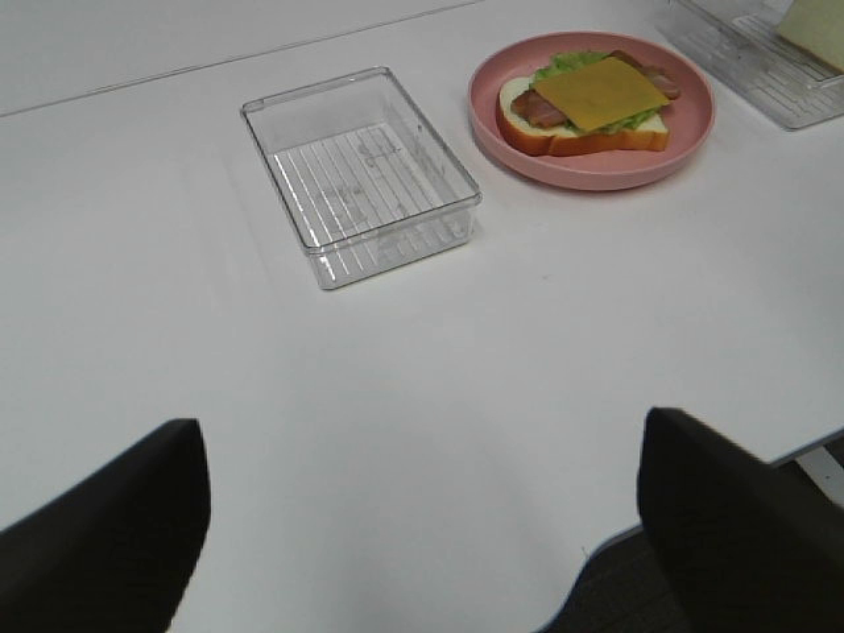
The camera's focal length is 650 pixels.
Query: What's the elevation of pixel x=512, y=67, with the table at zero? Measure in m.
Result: Its height is 0.016 meters.
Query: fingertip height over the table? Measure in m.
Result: I'd estimate 0.242 meters.
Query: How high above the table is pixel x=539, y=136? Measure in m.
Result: Its height is 0.022 meters.
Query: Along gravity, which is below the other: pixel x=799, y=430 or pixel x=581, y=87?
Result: Pixel x=799, y=430 is lower.
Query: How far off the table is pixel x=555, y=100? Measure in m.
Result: It's 0.035 meters up.
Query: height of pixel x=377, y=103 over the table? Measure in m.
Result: It's 0.020 meters up.
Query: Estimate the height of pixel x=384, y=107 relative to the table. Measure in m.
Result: It's 0.017 meters up.
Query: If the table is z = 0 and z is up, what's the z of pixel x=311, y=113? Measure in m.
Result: Its height is 0.026 meters.
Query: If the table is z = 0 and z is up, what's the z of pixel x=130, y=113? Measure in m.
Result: It's 0.000 meters up.
